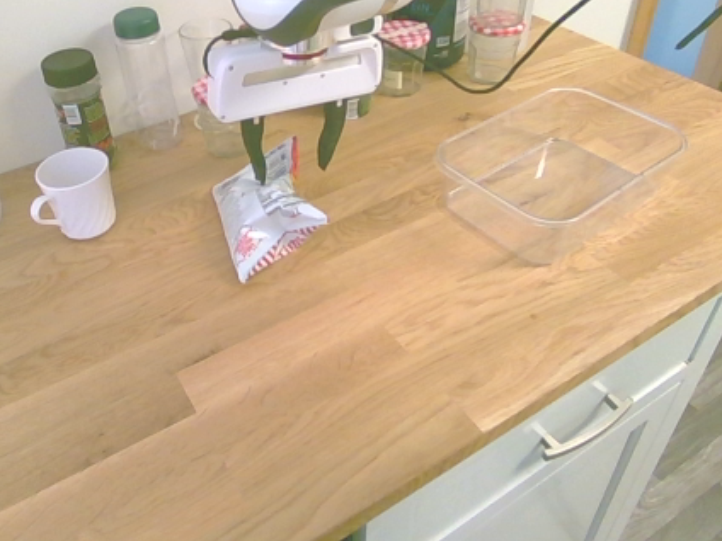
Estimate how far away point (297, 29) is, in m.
0.527
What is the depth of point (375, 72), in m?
0.752
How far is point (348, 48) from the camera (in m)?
0.710
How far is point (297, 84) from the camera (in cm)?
72.2
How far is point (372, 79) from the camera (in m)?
0.757
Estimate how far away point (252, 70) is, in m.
0.694
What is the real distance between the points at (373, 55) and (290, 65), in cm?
9.7
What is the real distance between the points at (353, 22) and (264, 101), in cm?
17.1
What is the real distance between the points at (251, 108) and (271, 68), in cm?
4.7
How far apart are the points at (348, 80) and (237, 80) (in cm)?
13.2
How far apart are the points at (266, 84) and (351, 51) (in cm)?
10.0
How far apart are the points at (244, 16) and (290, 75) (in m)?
0.172
